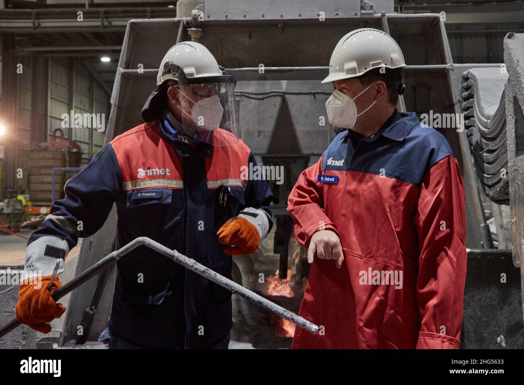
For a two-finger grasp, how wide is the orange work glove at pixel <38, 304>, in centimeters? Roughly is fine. 14 centimeters
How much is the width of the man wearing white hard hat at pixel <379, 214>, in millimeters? 493 millimeters
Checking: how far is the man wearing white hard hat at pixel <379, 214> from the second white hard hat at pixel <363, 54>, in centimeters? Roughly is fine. 49 centimeters
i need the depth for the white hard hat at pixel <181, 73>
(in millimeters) 1823 millimeters
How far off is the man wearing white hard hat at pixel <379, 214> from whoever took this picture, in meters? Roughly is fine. 1.61 meters
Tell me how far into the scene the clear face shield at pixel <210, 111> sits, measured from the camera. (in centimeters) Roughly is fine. 183 centimeters
